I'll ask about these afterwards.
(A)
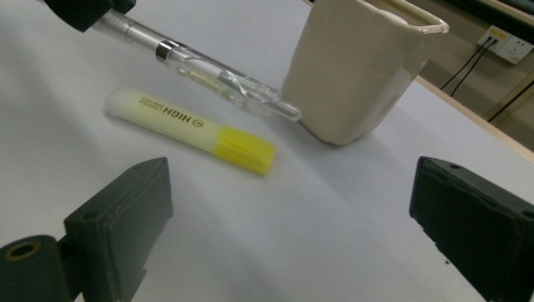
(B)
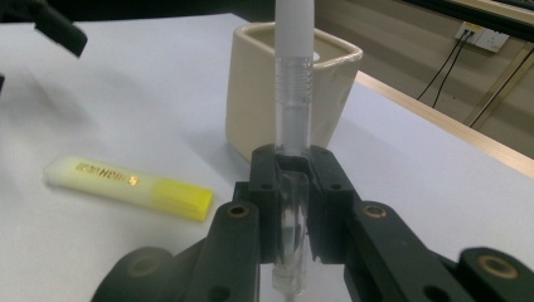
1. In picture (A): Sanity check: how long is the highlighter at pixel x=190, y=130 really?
roughly 117 millimetres
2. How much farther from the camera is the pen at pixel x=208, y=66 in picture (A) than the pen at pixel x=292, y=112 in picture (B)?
26 millimetres
